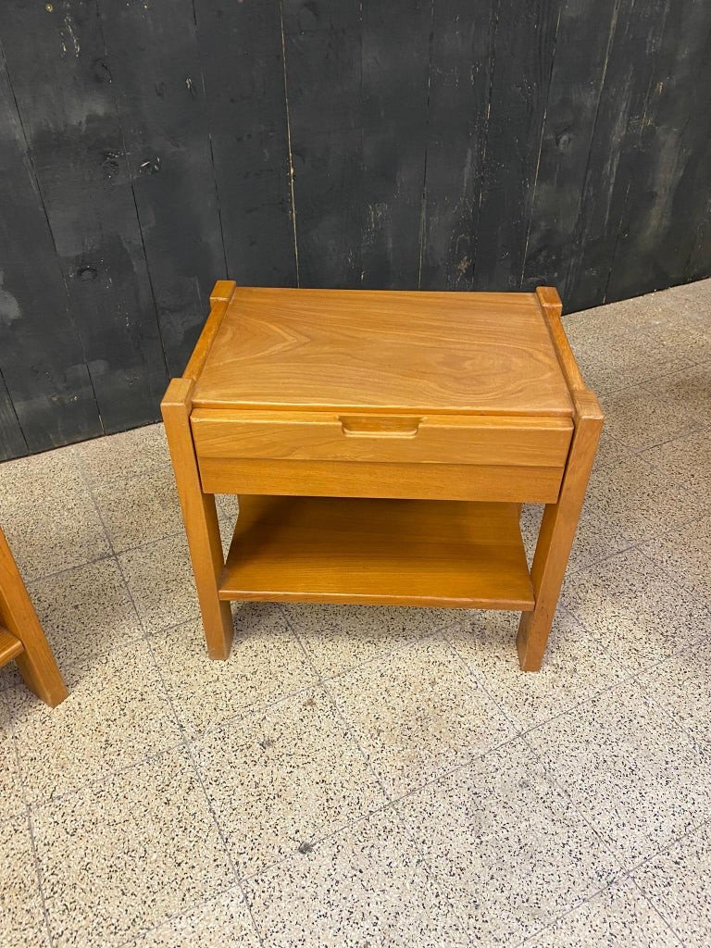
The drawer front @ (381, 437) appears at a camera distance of 1.22 m.
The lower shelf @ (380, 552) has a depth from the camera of 1.43 m.
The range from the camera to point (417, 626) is 1.51 m.
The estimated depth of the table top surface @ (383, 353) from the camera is 1.31 m.
